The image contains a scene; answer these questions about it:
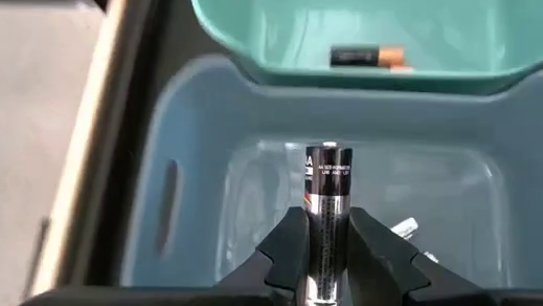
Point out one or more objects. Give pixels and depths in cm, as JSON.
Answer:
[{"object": "teal bin", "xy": [272, 48], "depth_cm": 25.2}, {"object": "dark copper-ended battery", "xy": [367, 57], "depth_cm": 23.2}, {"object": "blue bin", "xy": [178, 190], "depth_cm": 17.2}]

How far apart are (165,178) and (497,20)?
0.243 meters

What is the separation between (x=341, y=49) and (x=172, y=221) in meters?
0.162

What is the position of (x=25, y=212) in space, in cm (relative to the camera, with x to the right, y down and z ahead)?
(-81.0, 19.7, 116.4)

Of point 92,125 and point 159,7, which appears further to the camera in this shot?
point 159,7

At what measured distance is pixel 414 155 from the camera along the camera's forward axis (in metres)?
0.218

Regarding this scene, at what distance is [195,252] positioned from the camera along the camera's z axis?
0.188m

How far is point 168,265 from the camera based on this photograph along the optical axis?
0.164 m

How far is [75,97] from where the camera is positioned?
1257 millimetres

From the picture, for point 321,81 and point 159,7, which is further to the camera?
point 159,7

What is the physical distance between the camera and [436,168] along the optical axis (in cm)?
21.5

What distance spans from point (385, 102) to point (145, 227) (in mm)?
136

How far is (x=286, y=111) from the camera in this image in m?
0.209

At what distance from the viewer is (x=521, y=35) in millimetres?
205

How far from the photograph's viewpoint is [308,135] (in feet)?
0.746

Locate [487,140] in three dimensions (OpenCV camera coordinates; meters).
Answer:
(0.132, -0.007, 0.197)

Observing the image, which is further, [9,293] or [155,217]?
[9,293]

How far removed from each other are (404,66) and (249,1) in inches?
4.84
